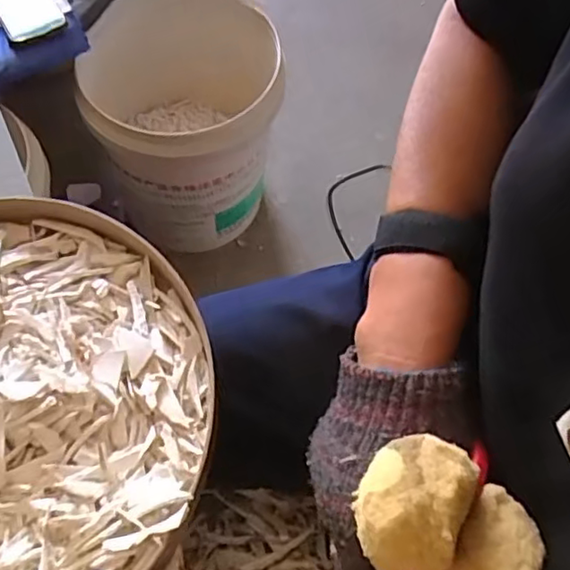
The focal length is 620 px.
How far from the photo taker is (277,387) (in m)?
0.461

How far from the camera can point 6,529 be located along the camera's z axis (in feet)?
1.180

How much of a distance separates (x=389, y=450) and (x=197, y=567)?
11.89 inches

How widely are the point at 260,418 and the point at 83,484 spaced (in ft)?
0.471

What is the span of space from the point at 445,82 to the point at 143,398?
265mm

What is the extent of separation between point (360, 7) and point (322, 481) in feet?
4.531

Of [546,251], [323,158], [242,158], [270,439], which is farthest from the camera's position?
[323,158]

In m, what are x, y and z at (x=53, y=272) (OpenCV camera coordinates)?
(-0.171, -0.010, 0.439)

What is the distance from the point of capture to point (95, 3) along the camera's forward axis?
77.7 centimetres

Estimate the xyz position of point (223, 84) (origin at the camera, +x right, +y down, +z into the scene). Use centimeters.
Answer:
(-10.7, -34.4, 104.1)

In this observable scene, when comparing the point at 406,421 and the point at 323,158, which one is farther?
the point at 323,158

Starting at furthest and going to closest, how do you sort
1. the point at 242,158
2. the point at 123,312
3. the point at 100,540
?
the point at 242,158 → the point at 123,312 → the point at 100,540

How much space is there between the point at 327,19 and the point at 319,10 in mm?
28

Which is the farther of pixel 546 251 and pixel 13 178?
pixel 13 178

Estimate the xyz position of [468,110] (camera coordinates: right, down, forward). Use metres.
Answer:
(0.097, -0.094, 0.340)

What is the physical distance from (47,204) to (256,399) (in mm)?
213

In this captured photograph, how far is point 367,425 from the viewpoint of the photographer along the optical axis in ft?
1.059

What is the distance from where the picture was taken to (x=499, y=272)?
0.269m

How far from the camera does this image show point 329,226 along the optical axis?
45.69 inches

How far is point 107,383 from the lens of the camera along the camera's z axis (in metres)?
0.395

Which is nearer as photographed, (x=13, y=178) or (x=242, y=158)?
(x=13, y=178)

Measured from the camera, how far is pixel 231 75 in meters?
1.035

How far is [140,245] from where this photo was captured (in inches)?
17.29
